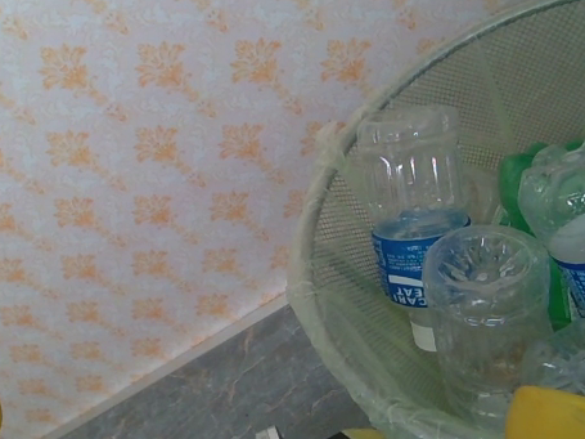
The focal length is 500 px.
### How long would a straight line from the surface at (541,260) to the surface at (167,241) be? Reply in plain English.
distance from the surface at (541,260) to the surface at (167,241) is roughly 48.2 centimeters

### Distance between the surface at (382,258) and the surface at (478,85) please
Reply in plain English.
The distance from the surface at (382,258) to the surface at (478,85) is 13.0 centimeters.

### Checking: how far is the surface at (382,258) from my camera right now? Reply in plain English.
The range from the camera to the surface at (382,258) is 33.0 centimeters.

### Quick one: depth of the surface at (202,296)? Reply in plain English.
In camera coordinates, the surface at (202,296) has a depth of 72.8 centimeters.

